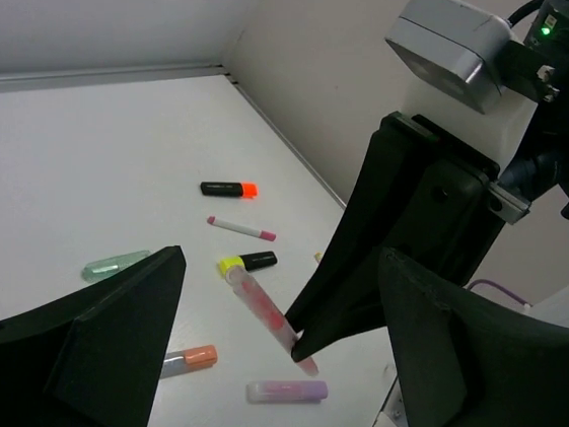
The highlighter at (x=256, y=302) appears at a camera distance of 170 millimeters.
The surface at (x=355, y=120) appears at a camera distance of 894 millimeters.
The surface at (x=477, y=178) appears at a camera distance of 167 millimeters.
The surface at (x=516, y=226) appears at a camera distance of 795 millimeters.
The surface at (x=75, y=423) appears at a camera distance of 79 millimeters.
